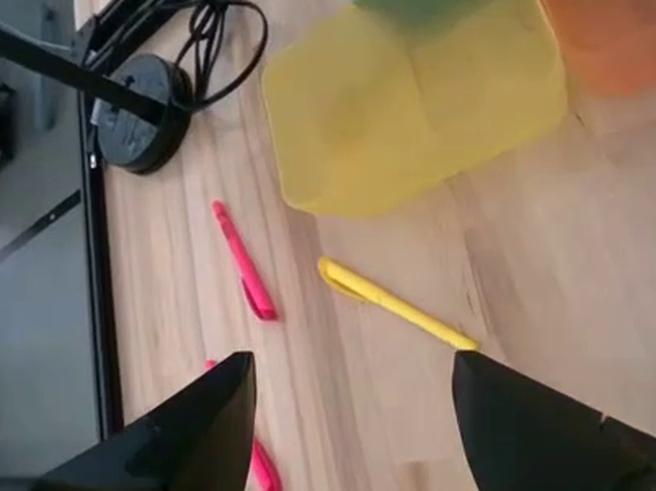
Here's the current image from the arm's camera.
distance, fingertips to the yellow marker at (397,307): 26.0 centimeters.
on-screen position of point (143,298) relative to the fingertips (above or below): Above.
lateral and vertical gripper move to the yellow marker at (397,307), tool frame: 4.8 centimeters to the right, 8.2 centimeters down.
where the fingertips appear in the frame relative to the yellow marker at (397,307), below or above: Below.
